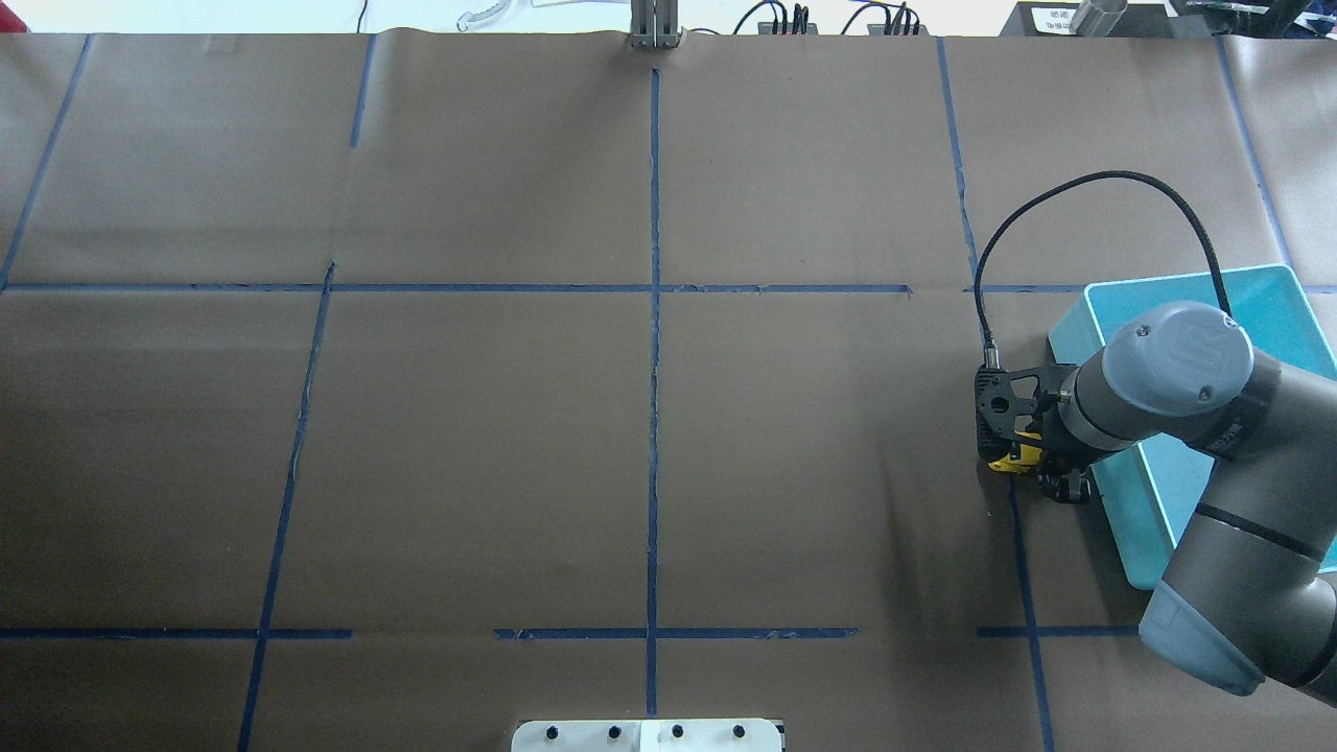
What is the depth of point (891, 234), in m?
0.929
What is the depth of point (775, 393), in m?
0.856
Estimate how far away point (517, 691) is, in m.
0.735
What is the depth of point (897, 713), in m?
0.733
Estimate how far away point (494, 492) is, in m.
0.808
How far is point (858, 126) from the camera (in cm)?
98.4
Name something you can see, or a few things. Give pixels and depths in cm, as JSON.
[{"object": "aluminium frame post", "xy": [654, 25], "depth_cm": 99.2}]
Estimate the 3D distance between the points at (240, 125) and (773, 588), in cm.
90.8
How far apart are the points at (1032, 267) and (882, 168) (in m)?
0.229
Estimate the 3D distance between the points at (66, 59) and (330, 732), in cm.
99.4
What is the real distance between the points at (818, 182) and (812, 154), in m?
0.047
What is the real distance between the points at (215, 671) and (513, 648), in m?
0.297
